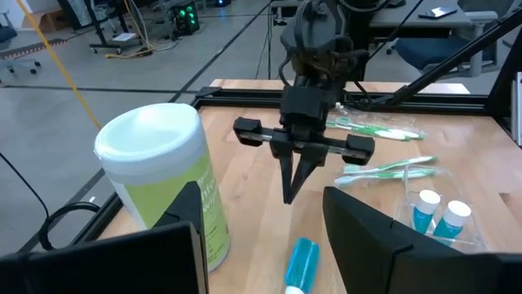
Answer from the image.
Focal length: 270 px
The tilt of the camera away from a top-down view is 52 degrees.
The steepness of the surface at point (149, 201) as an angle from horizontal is 89 degrees.
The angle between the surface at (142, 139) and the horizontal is 1 degree.
